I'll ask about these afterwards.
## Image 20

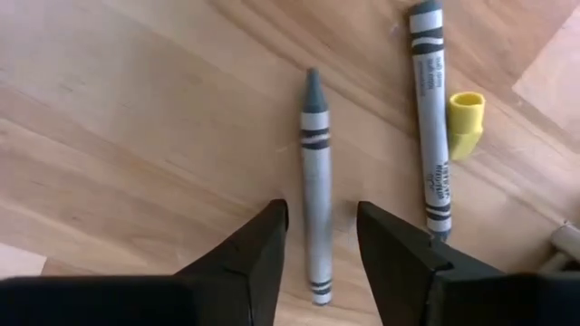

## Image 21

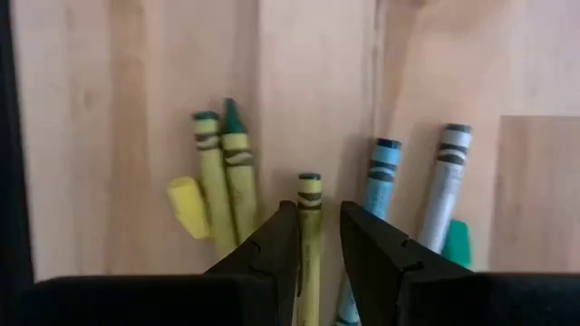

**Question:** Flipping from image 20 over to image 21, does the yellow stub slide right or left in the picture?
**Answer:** left

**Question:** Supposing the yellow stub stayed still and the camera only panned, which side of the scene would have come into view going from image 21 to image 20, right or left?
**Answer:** left

